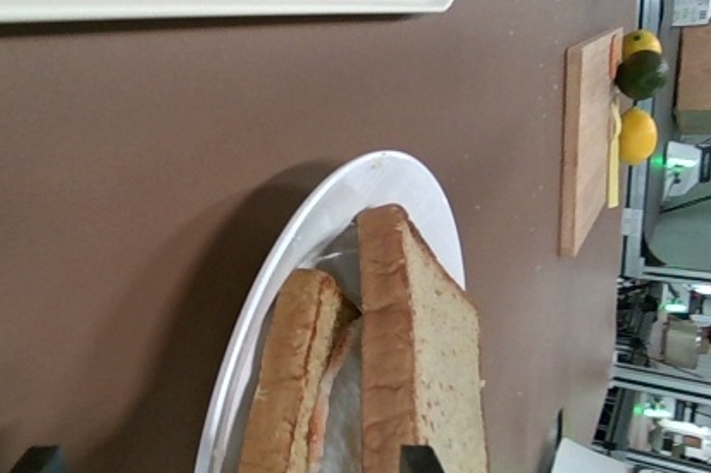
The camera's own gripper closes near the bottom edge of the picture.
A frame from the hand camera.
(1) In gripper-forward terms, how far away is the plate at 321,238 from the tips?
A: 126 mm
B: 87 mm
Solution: B
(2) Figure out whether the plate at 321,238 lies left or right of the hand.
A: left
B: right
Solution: B
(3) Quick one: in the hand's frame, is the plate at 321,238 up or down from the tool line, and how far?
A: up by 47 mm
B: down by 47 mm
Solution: A
